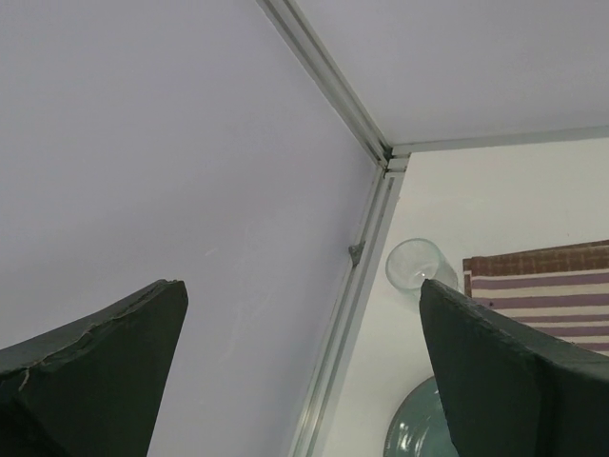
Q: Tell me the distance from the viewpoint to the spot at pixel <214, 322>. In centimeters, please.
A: 51.5cm.
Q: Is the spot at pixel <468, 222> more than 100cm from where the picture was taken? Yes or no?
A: No.
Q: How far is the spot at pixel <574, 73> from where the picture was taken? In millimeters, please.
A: 503mm.
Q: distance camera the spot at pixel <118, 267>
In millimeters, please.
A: 421mm.
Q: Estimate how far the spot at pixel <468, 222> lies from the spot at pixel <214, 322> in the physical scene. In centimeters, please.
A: 37.2cm.
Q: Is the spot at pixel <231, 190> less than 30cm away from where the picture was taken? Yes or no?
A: No.
